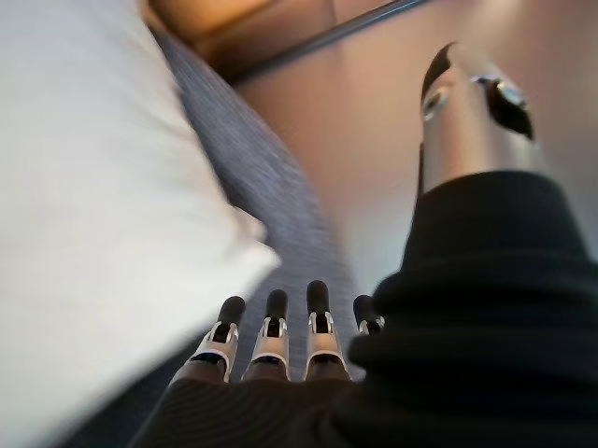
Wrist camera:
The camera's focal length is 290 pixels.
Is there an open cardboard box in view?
no
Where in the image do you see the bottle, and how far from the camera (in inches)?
I can't see the bottle here.
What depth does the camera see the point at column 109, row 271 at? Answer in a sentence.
It's about 8.9 in away.
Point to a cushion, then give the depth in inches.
column 85, row 206, 8.1 in
